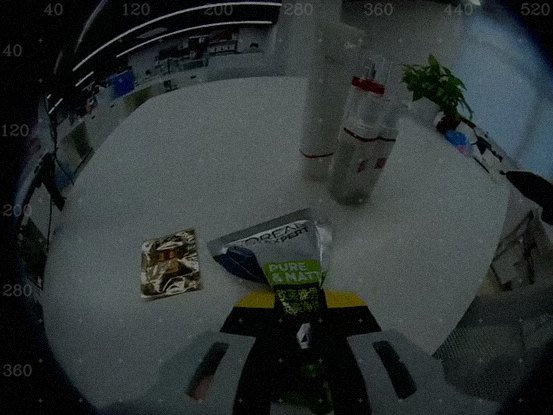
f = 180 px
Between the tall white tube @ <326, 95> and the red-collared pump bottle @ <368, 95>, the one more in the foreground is the red-collared pump bottle.
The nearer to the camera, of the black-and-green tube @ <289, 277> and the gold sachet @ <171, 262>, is the black-and-green tube.
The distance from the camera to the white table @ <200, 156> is 0.242 m.
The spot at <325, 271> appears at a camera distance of 0.133 m.
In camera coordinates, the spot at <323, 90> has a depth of 0.144 m.
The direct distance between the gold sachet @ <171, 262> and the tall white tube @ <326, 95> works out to 0.214 m.
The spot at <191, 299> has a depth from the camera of 0.119 m.
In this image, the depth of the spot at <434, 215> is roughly 0.213 m.
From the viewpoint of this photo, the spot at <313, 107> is 0.160 m away.
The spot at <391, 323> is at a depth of 0.120 m.
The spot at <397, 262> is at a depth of 0.161 m.
